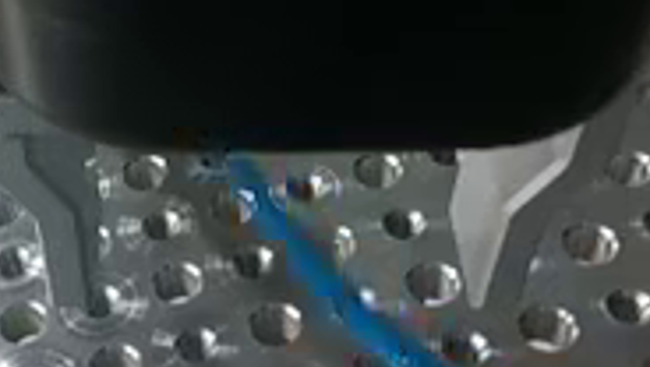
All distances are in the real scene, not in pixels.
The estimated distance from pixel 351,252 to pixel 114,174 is 5.0cm.
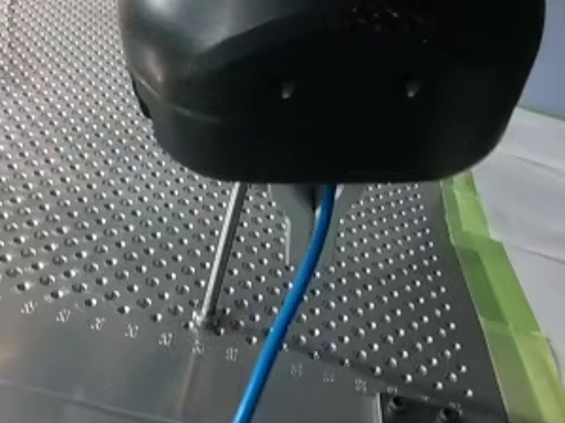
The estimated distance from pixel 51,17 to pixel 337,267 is 50.6cm.
